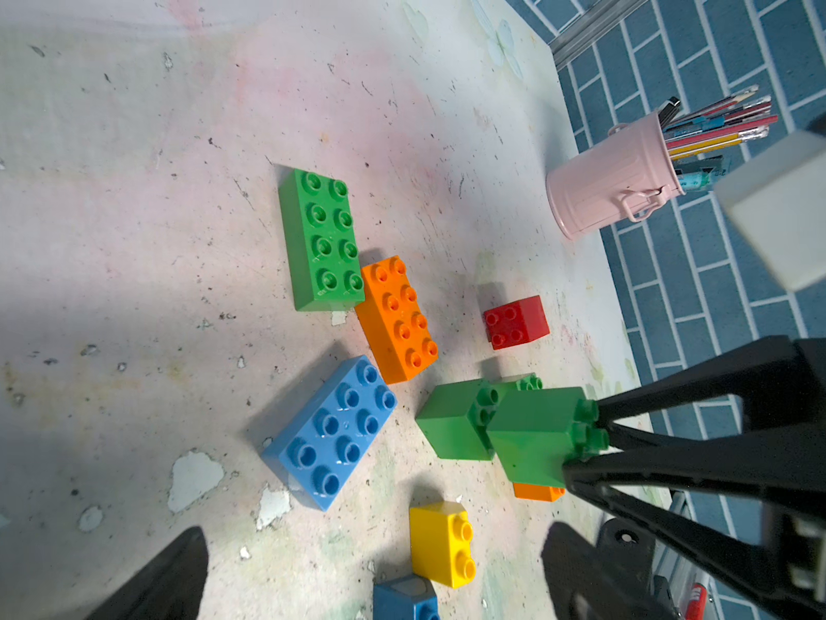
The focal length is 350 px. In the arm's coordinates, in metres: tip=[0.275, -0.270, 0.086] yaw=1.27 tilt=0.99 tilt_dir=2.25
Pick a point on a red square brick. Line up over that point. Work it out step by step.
Red square brick: pixel (515, 322)
Spot straight below the gripper: (263, 501)
Offset right in the picture ≈ 0.181 m
Offset up in the picture ≈ 0.106 m
Picture right, in the arm's axes = (cos(yaw), sin(yaw)) = (cos(1.27), sin(1.27)) = (0.296, 0.955)
Picture up, in the arm's axes = (-sin(yaw), cos(yaw)) = (-0.955, 0.296)
Move = offset right · picture right + offset up · picture up = 0.181 · (0.296, 0.955) + 0.106 · (-0.955, 0.296) = (-0.048, 0.204) m
Goal = tip + move = (0.275, -0.270) + (-0.048, 0.204) = (0.227, -0.066) m
Length of the move = √((-0.048)² + 0.204²) = 0.210 m
Lined up to begin with (within 0.02 m)? 0.210 ≥ 0.02, so no
